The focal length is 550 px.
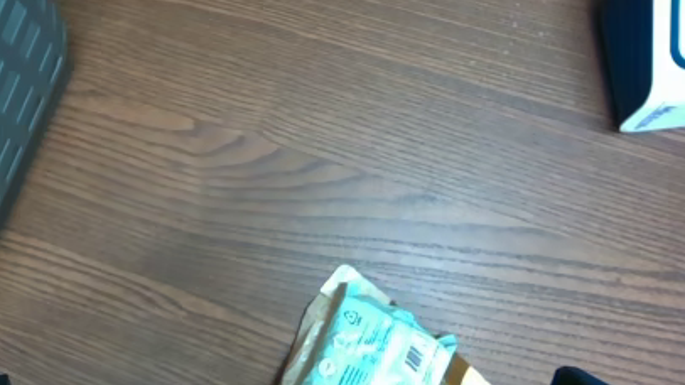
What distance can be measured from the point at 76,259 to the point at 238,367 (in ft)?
0.470

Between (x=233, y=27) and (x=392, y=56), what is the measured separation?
0.125 m

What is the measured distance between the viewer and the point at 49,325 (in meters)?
0.372

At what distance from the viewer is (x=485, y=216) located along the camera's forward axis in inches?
16.38

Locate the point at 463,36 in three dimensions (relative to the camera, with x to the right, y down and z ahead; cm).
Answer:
(9.1, -12.0, 43.9)

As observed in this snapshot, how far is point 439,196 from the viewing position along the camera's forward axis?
416mm

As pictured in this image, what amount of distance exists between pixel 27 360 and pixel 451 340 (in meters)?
0.300

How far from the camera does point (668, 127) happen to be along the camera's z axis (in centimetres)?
43.3

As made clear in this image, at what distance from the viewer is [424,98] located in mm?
428

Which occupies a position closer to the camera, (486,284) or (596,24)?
(486,284)

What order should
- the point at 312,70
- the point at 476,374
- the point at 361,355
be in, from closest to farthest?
the point at 361,355 < the point at 476,374 < the point at 312,70

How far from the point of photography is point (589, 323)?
410mm

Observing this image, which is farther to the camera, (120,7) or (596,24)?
(596,24)

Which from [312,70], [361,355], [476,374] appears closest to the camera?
[361,355]

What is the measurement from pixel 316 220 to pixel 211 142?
0.098 m

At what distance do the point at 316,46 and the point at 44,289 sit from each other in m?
0.275

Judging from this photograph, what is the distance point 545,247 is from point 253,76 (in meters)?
0.249

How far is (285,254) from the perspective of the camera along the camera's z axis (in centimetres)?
39.8

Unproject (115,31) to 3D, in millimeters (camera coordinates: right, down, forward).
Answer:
(-180, -128, 415)

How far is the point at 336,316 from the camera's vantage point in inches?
14.33

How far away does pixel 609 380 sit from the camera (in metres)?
0.404

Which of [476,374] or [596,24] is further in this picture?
[596,24]

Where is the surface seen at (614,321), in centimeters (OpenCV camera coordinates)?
(18.9, 9.1, 41.2)
